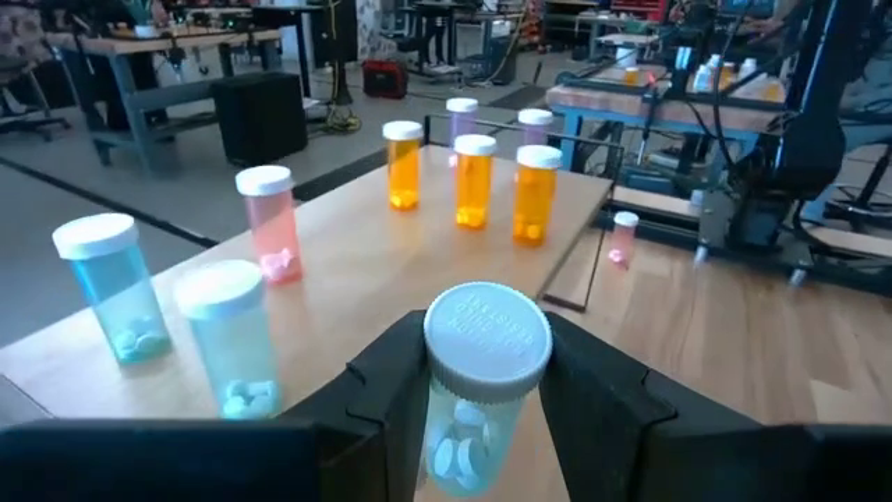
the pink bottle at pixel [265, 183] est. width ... 2 cm
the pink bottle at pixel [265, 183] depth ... 23 cm
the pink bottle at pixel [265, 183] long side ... 6 cm
